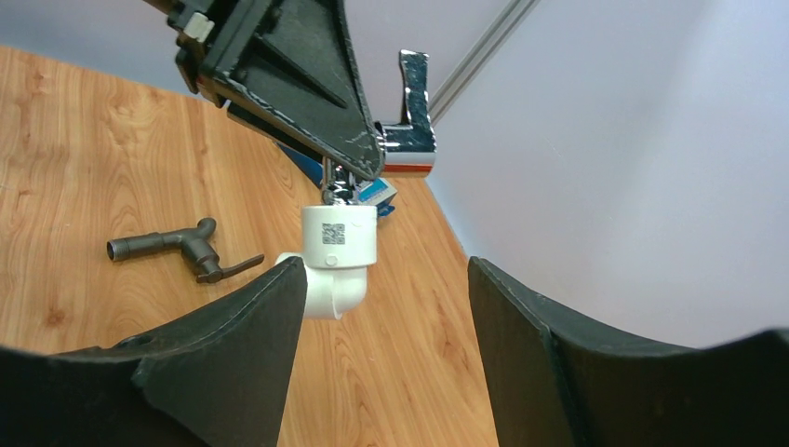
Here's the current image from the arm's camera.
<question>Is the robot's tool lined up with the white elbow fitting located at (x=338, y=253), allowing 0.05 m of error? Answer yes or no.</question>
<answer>Yes</answer>
